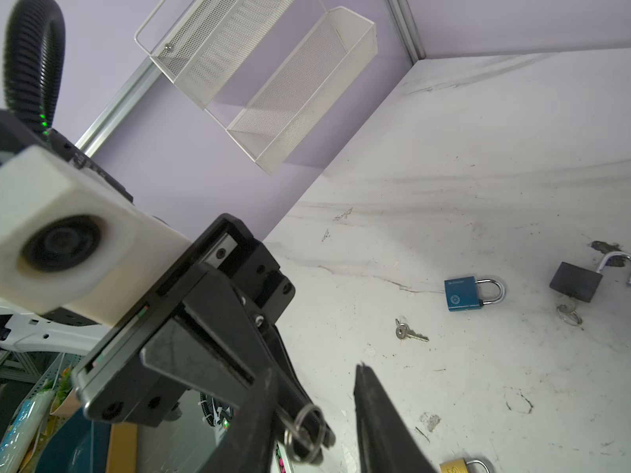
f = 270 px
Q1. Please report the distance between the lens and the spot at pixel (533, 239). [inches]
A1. Approximately 12.7 inches.

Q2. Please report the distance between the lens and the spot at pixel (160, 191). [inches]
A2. Approximately 23.1 inches.

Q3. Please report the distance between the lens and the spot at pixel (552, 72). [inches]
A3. Approximately 16.3 inches.

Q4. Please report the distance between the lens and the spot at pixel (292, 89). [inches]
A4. Approximately 22.5 inches.

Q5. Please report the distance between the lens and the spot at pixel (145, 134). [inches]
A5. Approximately 20.9 inches.

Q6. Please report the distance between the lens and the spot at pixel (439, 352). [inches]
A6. Approximately 12.8 inches.

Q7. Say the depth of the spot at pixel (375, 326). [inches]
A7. Somewhere near 15.4 inches.

